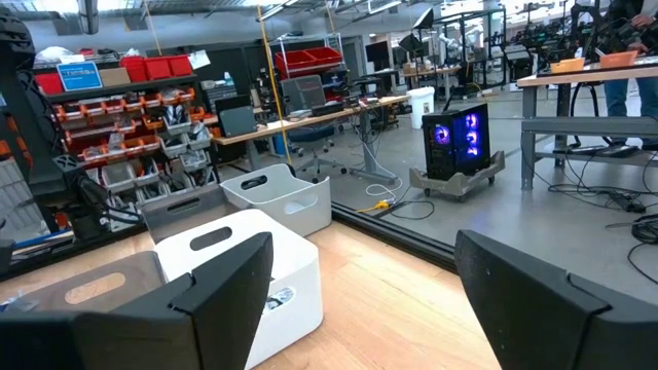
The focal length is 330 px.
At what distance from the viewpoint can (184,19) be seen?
4.20m

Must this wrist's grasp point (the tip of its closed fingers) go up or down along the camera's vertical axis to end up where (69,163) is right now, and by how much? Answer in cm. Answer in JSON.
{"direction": "up", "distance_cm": 5.9}

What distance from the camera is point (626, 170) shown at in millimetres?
2401

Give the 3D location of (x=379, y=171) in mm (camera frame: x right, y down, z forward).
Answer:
(459, -139, 3122)

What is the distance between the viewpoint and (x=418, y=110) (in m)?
4.01

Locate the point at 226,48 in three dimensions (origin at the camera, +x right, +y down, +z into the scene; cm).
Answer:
(-125.5, -164.8, 396.6)

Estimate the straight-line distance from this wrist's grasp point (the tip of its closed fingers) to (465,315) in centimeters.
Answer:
28.1

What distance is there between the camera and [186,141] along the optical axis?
6.986ft

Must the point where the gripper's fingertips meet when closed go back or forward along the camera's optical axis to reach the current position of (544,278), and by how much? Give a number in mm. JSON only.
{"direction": "back", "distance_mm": 39}

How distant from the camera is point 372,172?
3102 mm

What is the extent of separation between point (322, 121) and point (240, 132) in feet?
2.14

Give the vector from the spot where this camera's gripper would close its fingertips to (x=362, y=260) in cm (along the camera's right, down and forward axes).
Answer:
(3.3, 8.5, 35.0)

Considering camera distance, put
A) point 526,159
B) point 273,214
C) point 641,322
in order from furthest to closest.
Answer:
point 526,159 → point 273,214 → point 641,322

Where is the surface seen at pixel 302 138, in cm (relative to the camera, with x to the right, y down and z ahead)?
(-26.2, -44.2, 307.7)

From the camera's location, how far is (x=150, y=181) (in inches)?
79.02

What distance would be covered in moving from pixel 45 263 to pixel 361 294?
2.082ft

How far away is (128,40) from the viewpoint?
405.5 cm

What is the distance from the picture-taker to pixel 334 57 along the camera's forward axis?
138.38 inches

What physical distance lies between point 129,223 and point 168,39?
14.066 ft

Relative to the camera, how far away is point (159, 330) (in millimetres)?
49

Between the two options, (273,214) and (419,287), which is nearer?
(419,287)

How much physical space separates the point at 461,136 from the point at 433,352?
7.965ft

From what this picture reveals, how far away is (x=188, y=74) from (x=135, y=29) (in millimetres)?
2709

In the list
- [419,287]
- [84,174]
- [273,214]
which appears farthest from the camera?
[84,174]

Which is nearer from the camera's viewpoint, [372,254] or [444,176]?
[372,254]

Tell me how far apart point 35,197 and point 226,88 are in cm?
336.1
